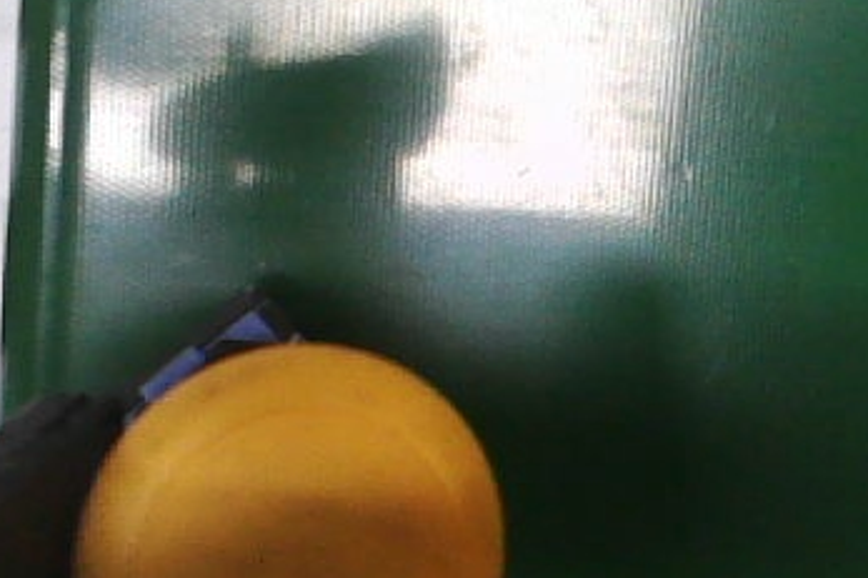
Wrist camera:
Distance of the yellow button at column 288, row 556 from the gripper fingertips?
I'd put it at 1.0 inches.
